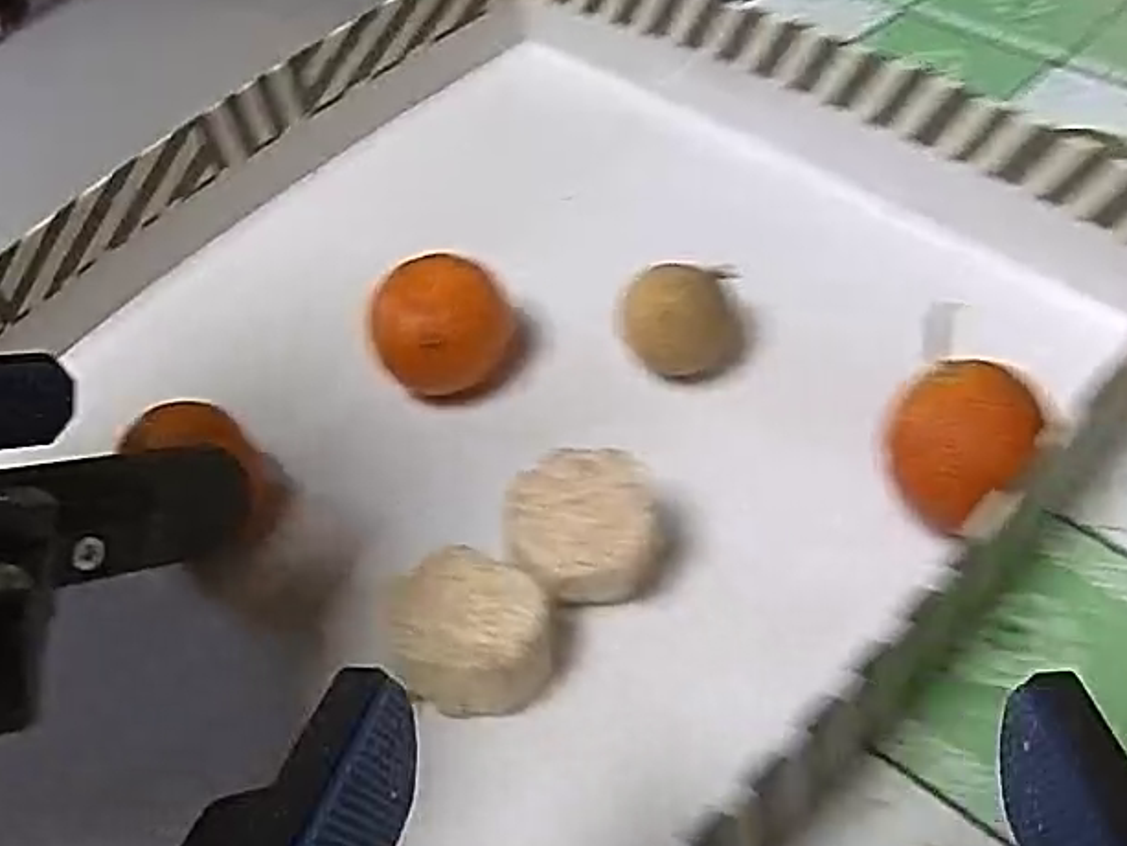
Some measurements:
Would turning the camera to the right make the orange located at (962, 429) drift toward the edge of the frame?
no

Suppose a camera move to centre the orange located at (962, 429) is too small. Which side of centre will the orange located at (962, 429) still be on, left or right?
right

